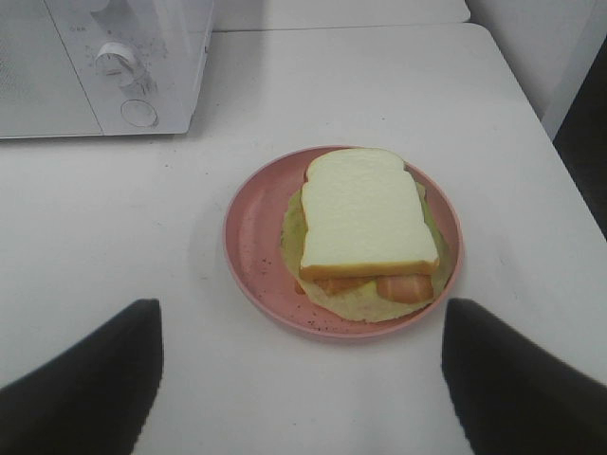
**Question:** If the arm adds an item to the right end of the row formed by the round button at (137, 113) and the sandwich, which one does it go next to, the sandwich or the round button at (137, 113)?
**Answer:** the sandwich

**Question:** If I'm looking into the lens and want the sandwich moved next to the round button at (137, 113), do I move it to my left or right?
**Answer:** right

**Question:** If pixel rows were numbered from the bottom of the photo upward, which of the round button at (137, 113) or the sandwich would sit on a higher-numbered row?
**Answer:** the round button

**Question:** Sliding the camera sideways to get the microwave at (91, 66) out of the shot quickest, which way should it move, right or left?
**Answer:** right

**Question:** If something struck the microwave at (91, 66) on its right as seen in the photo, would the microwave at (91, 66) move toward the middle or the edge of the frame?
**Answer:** the edge

